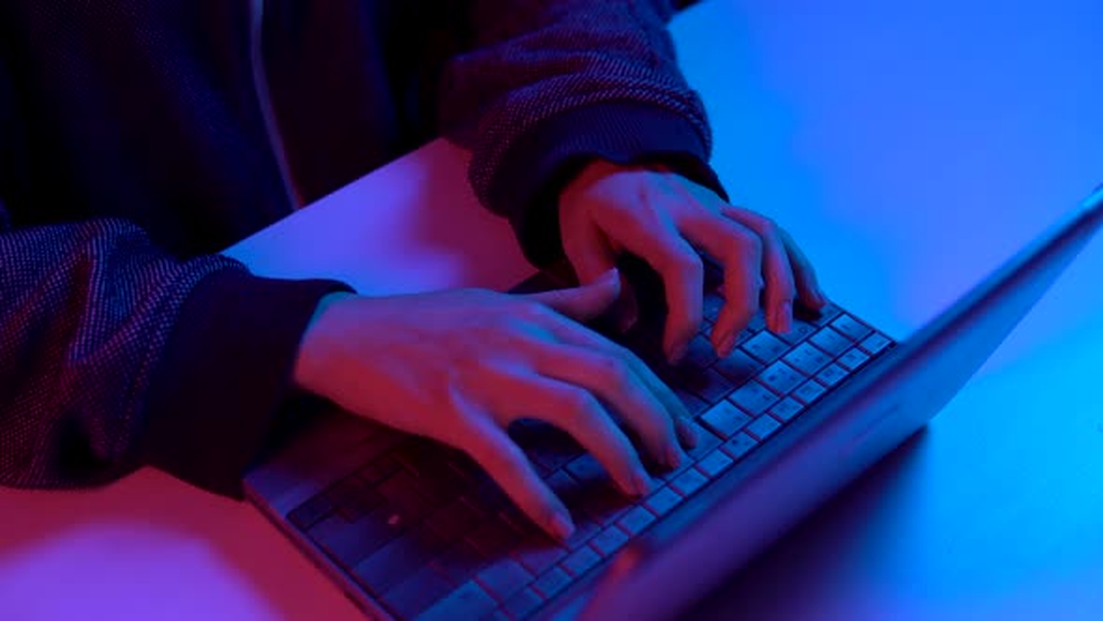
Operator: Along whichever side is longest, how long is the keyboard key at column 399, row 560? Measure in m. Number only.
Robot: 0.036
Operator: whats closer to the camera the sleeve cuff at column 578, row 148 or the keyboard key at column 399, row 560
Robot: keyboard key
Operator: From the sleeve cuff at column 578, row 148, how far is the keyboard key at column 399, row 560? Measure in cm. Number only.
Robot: 23.3
